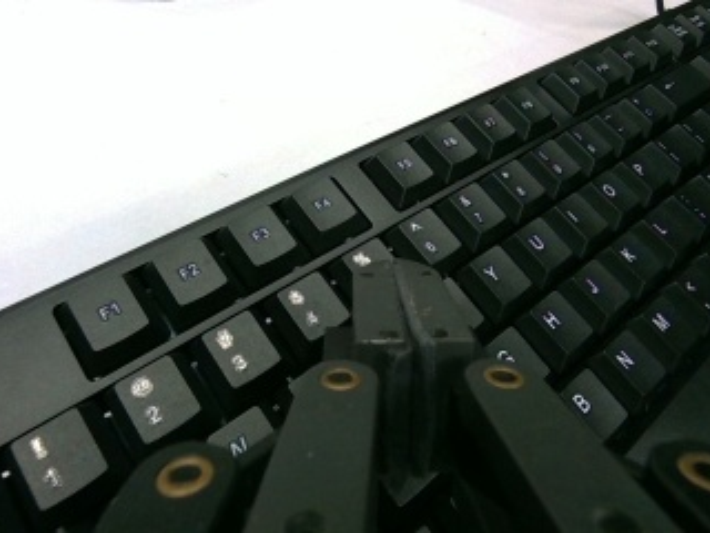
Give me the range from the camera to point (664, 407). Report lengths in mm. Number only. -> 121
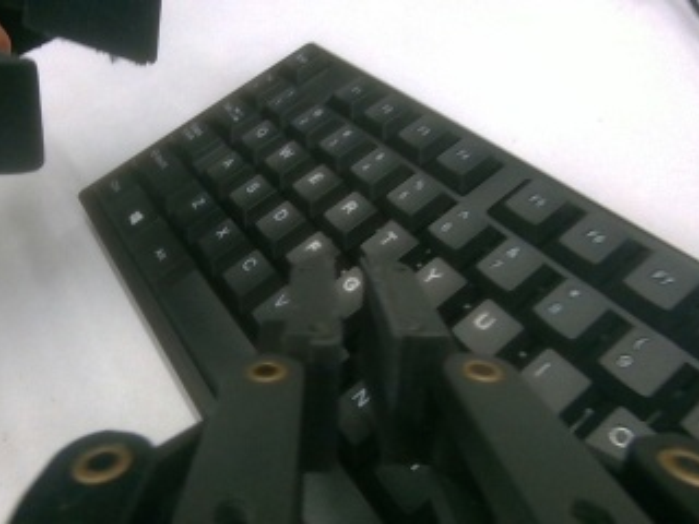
Give me the range from the camera to point (676, 330). Report lengths in mm. Number only. -> 122
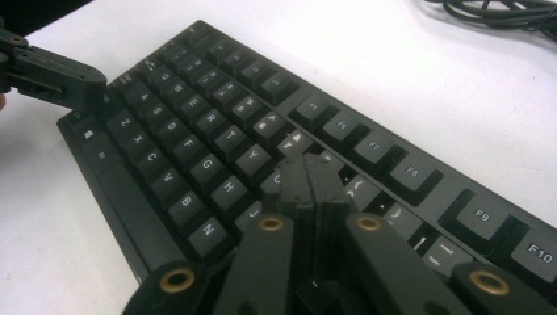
Give me the range from the camera to point (105, 129). Report lengths in mm. Number only. -> 178
